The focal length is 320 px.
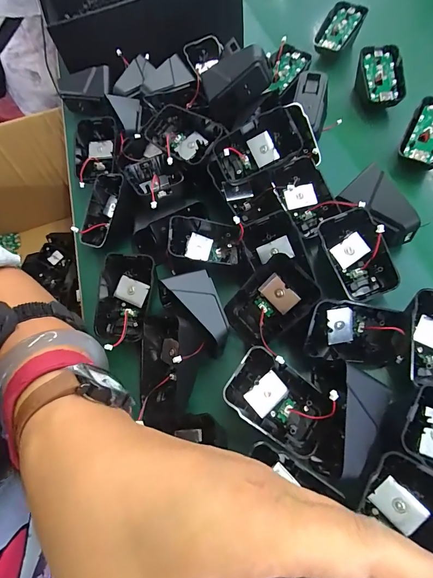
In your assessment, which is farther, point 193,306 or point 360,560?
point 193,306

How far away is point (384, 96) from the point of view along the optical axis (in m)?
0.35

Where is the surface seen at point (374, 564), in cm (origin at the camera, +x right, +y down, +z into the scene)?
(4.8, 8.3, 9.6)

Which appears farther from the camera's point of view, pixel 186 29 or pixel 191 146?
pixel 186 29

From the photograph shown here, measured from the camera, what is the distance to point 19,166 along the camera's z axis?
0.61 metres

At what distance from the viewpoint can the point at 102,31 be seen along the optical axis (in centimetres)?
40.3

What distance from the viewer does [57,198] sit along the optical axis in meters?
0.69

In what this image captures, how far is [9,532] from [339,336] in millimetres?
221

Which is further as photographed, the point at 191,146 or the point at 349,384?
the point at 191,146

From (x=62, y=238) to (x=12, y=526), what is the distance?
2.039 feet

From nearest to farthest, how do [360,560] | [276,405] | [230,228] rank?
[360,560] → [276,405] → [230,228]

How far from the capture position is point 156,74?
36.1cm

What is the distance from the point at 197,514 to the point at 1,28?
89.4 centimetres

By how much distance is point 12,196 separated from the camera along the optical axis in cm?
65.6

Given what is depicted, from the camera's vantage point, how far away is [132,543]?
93 millimetres

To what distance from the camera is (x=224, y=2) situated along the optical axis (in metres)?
0.41

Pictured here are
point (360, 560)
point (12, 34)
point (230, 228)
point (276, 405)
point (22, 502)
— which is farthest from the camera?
point (12, 34)

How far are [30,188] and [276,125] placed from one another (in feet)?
1.90

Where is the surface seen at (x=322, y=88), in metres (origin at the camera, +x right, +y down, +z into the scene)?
(0.111, -0.210, 0.333)

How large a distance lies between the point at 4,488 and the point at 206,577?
0.12m

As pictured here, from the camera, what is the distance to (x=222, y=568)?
92 millimetres

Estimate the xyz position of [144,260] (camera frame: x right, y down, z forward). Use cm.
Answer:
(-5.9, -2.3, 25.8)

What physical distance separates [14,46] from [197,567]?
35.78 inches
